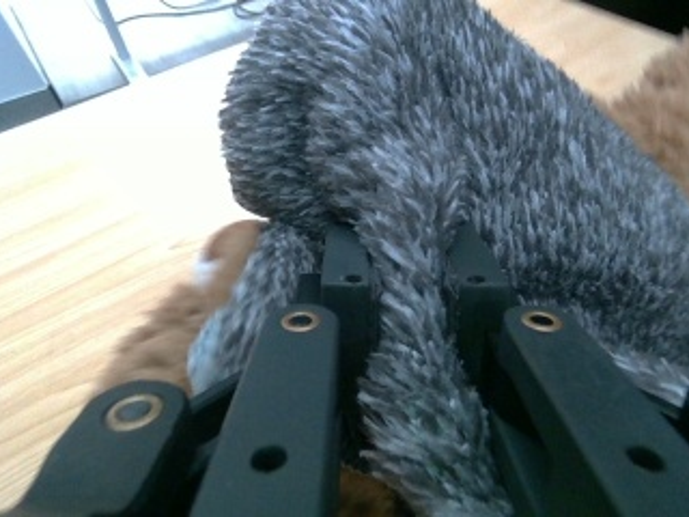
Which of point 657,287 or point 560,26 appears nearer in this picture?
point 657,287

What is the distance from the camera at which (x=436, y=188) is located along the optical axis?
97mm

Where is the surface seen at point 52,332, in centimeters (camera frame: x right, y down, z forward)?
(-16.1, 4.1, 26.3)

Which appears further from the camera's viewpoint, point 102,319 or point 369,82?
point 102,319

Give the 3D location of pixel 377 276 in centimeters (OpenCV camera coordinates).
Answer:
(0.7, 0.4, 9.1)

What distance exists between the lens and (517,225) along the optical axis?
0.105m

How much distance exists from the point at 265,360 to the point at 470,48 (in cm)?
9.2

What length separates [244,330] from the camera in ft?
0.372

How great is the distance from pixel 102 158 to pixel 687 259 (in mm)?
376

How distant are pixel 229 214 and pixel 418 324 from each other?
0.821ft

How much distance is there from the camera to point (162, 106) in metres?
0.403

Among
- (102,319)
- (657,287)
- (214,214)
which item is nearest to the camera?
(657,287)

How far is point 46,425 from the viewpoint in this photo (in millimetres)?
229

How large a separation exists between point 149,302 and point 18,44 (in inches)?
64.55

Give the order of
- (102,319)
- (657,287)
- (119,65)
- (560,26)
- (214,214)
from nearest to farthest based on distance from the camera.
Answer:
(657,287) < (102,319) < (214,214) < (560,26) < (119,65)

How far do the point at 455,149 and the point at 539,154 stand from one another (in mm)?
23

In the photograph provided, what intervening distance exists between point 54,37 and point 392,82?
86.12 inches

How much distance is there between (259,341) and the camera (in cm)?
7.2

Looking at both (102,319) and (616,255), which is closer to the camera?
(616,255)

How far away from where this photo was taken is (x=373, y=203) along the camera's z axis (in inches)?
3.81

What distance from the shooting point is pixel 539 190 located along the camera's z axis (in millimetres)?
106

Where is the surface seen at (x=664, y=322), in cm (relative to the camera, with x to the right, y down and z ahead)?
(7.1, 1.4, 10.0)

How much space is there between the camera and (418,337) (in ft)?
0.271
